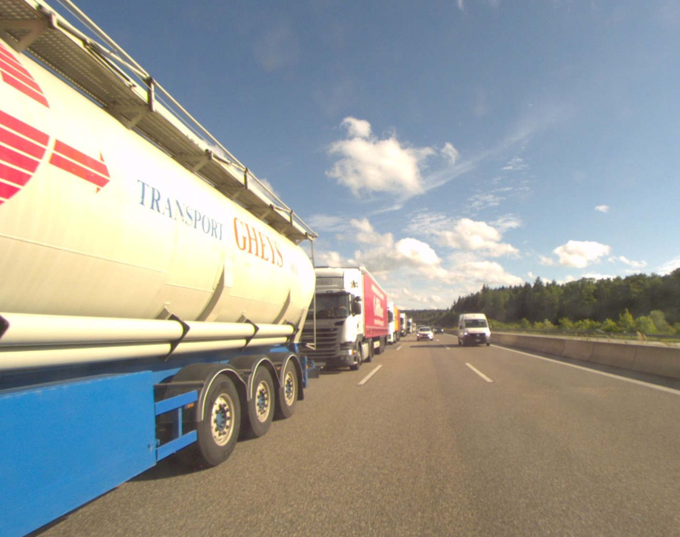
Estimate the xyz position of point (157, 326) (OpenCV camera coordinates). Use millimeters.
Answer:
(-1705, 592, 4501)

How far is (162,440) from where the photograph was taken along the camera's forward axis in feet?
14.5

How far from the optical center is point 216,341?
533 centimetres

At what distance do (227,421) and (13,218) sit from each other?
128 inches

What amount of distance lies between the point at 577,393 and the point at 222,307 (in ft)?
27.4

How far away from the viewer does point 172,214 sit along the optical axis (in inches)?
177

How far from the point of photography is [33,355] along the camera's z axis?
9.77 feet

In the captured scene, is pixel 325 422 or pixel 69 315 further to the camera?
pixel 325 422

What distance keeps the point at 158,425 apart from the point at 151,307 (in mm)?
1051

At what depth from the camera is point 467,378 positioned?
1284cm

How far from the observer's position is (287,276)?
25.7 feet

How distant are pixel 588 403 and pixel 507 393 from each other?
1.98m

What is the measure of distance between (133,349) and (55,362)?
2.51 ft

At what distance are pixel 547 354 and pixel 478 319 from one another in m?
12.4

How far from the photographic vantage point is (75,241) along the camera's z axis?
3298 mm

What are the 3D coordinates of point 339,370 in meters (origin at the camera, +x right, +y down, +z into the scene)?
(0.05, 4.04, 16.85)

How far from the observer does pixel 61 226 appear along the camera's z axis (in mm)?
3215

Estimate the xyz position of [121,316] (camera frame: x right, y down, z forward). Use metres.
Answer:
(-1.77, 0.44, 3.97)

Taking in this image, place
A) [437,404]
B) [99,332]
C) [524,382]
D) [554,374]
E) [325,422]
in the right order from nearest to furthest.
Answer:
[99,332] < [325,422] < [437,404] < [524,382] < [554,374]

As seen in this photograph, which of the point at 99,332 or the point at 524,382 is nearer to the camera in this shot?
the point at 99,332

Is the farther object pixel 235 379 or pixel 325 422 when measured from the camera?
pixel 325 422

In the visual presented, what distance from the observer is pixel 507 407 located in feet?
26.6

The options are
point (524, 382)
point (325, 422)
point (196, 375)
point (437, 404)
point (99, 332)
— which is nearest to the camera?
point (99, 332)
